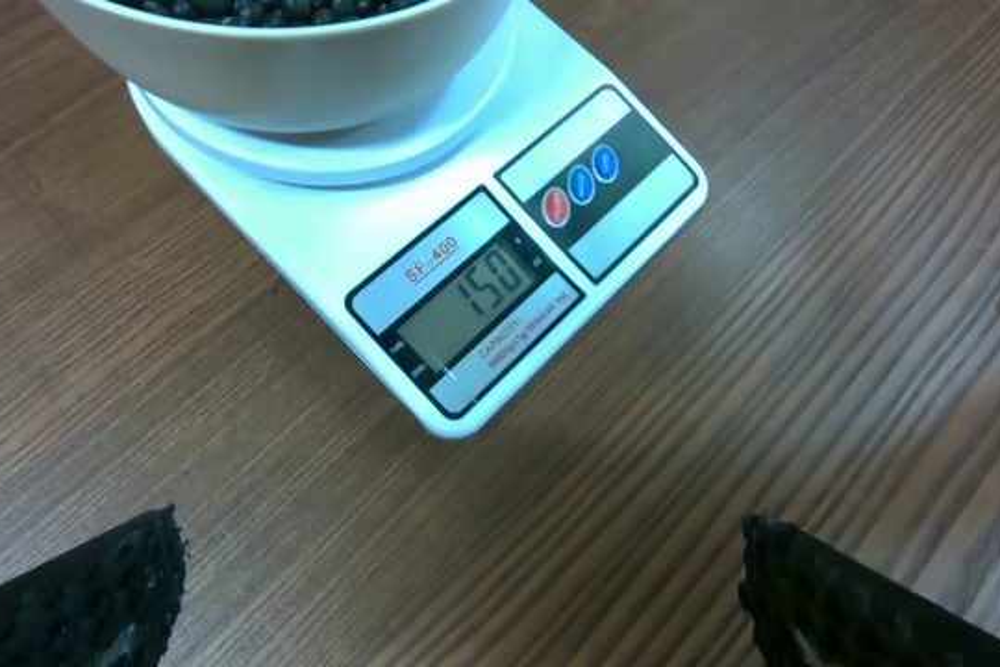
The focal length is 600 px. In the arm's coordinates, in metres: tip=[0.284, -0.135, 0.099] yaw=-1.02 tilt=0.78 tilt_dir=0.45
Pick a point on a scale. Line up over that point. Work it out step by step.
Scale: at (460, 221)
Spot straight below the gripper: (439, 539)
Gap right in the picture ≈ 0.003 m
Gap up in the picture ≈ 0.108 m
Picture right, in the arm's axes = (cos(yaw), sin(yaw)) = (cos(-1.02), sin(-1.02)) = (0.523, -0.852)
Picture up, in the arm's axes = (-sin(yaw), cos(yaw)) = (0.852, 0.523)
Move = gap right × picture right + gap up × picture up = 0.003 × (0.523, -0.852) + 0.108 × (0.852, 0.523) = (0.094, 0.054) m
New position = tip + move = (0.284, -0.135) + (0.094, 0.054) = (0.378, -0.081) m
Distance to move = √(0.094² + 0.054²) = 0.108 m
Lined up to begin with (within 0.02 m)? 0.108 ≥ 0.02, so no
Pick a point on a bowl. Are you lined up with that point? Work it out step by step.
Bowl: at (319, 76)
Spot straight below the gripper: (439, 539)
Gap right in the picture ≈ -0.036 m
Gap up in the picture ≈ 0.109 m
Picture right, in the arm's axes = (cos(yaw), sin(yaw)) = (cos(-1.02), sin(-1.02)) = (0.523, -0.852)
Picture up, in the arm's axes = (-sin(yaw), cos(yaw)) = (0.852, 0.523)
Move = gap right × picture right + gap up × picture up = -0.036 × (0.523, -0.852) + 0.109 × (0.852, 0.523) = (0.074, 0.088) m
New position = tip + move = (0.284, -0.135) + (0.074, 0.088) = (0.358, -0.047) m
Distance to move = √(0.074² + 0.088²) = 0.115 m
Lined up (within 0.02 m)? 0.115 ≥ 0.02, so no
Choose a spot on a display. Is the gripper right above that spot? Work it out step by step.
Display: at (493, 284)
Spot straight below the gripper: (439, 539)
Gap right in the picture ≈ 0.016 m
Gap up in the picture ≈ 0.085 m
Picture right, in the arm's axes = (cos(yaw), sin(yaw)) = (cos(-1.02), sin(-1.02)) = (0.523, -0.852)
Picture up, in the arm's axes = (-sin(yaw), cos(yaw)) = (0.852, 0.523)
Move = gap right × picture right + gap up × picture up = 0.016 × (0.523, -0.852) + 0.085 × (0.852, 0.523) = (0.081, 0.031) m
New position = tip + move = (0.284, -0.135) + (0.081, 0.031) = (0.365, -0.104) m
Distance to move = √(0.081² + 0.031²) = 0.087 m
Lined up (within 0.02 m)? 0.087 ≥ 0.02, so no
